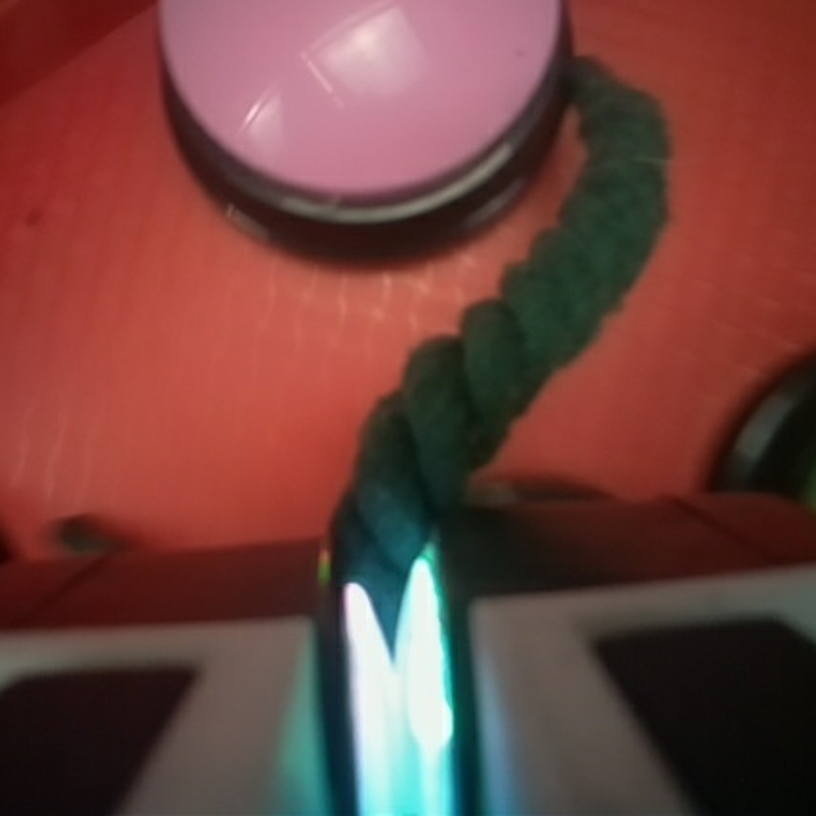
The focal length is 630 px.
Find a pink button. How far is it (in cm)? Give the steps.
Pixel: (357, 44)
Edge pixels: (163, 49), (553, 49)
Apparent size = 553 - 163 = 390 px
True size ≈ 6.7 cm
Distance = focal length × true size / apparent size = 630 × 6.7 / 390 = 10.8 cm
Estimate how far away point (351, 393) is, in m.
0.140
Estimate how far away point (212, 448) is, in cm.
14.0
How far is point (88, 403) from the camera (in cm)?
13.9
